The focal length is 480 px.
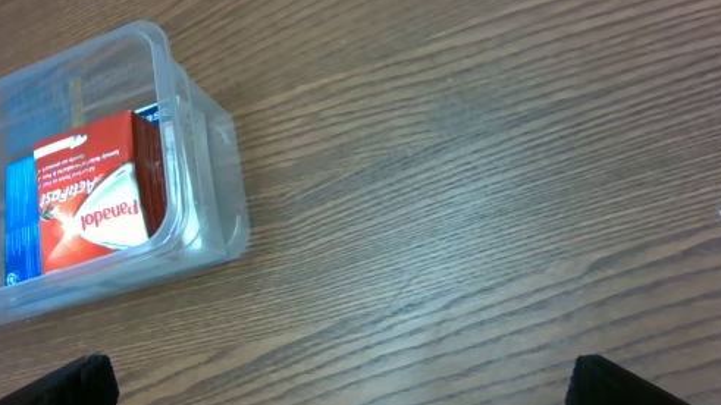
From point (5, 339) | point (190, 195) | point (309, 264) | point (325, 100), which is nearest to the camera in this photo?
point (190, 195)

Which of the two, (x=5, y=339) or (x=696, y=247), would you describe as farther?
(x=5, y=339)

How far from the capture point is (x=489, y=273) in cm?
27.6

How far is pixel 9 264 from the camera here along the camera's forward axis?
1.063 ft

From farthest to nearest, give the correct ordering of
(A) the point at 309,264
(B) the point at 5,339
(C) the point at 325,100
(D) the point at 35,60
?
1. (D) the point at 35,60
2. (B) the point at 5,339
3. (C) the point at 325,100
4. (A) the point at 309,264

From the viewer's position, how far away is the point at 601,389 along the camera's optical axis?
0.280ft

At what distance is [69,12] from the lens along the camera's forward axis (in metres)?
0.415

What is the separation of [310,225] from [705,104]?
23.5 centimetres

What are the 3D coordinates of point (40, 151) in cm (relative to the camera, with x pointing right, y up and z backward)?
(-19.3, 3.1, -27.5)

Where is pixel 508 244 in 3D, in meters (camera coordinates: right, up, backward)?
(0.085, -0.024, -0.277)

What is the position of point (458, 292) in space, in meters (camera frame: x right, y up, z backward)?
(0.056, -0.052, -0.278)

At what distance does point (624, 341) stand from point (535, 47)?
0.177 m

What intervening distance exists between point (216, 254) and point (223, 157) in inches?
2.41

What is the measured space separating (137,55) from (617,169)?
0.938 feet

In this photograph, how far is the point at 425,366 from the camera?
27.3 centimetres

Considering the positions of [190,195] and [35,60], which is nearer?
[190,195]

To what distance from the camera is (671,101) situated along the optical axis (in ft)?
0.896

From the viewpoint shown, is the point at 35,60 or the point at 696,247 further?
the point at 35,60

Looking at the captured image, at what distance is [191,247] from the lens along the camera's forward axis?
0.851 ft

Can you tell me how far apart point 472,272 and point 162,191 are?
7.41 inches

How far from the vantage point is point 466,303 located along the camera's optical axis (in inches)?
10.85

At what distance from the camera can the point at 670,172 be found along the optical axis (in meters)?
0.265

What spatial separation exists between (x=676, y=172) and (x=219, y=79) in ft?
0.988
